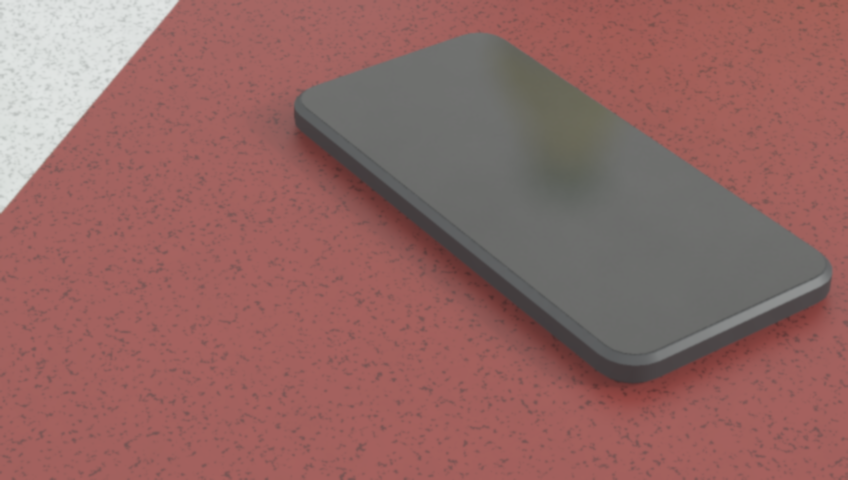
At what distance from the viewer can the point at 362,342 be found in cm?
48.4

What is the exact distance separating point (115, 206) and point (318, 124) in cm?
5.9

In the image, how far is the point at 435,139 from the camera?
1.778 ft

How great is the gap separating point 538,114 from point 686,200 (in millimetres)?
54

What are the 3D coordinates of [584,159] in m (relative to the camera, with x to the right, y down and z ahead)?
(0.042, -0.021, 0.535)

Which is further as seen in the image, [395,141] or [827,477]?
[395,141]

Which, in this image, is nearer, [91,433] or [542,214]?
[91,433]

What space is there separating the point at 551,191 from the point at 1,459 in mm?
157

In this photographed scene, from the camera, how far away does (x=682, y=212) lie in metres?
0.516

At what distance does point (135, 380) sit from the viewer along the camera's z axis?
0.471 m

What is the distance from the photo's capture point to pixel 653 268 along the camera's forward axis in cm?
49.6

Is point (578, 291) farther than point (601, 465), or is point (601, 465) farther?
point (578, 291)

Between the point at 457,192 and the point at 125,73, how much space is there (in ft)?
0.385

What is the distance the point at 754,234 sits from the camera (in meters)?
0.508

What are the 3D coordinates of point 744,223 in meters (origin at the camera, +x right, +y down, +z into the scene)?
(0.079, -0.004, 0.512)

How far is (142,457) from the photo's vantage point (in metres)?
0.449

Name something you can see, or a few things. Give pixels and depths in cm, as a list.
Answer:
- phone [564,205]: 51.7 cm

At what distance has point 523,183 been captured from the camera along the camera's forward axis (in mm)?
525
